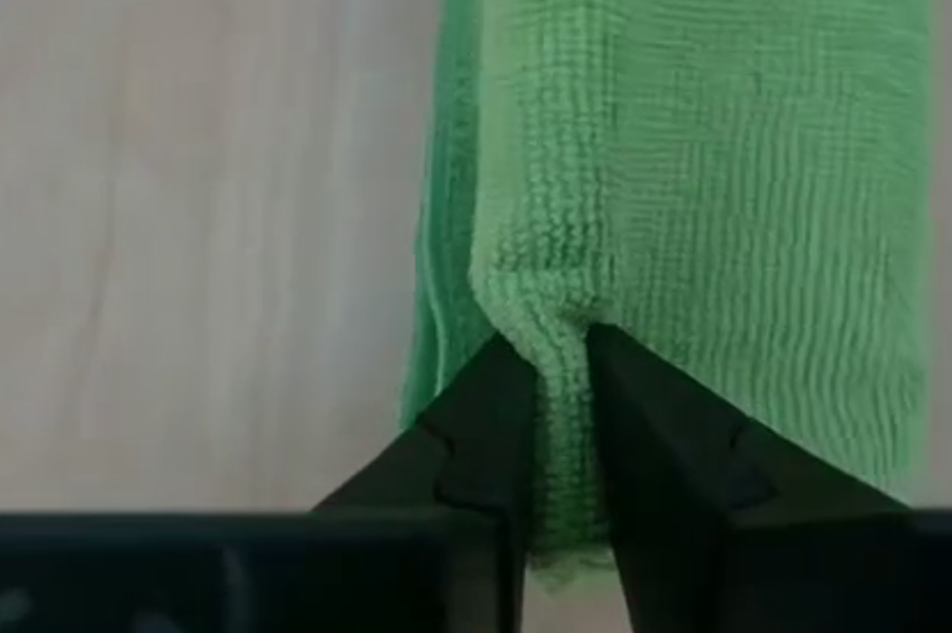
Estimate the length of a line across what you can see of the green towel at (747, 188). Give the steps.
True size ≈ 8.7 cm
Edges: (425, 188), (925, 188)
Apparent size = 925 - 425 = 500 px
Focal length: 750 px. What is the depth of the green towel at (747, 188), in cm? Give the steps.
Distance from the camera = focal length · true size / apparent size = 750 · 8.7 / 500 = 13.0 cm
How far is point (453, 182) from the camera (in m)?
0.13
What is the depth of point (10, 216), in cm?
13.6
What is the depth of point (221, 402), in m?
0.13
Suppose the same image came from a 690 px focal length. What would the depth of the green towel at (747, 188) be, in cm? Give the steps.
Distance from the camera = focal length · true size / apparent size = 690 · 8.7 / 500 = 12.0 cm
